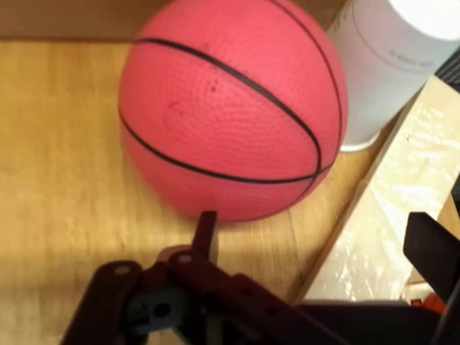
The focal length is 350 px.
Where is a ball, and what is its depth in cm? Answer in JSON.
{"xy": [231, 110], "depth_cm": 14.3}
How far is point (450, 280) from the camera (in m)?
0.127
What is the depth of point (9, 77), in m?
0.226
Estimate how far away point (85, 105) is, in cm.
23.3
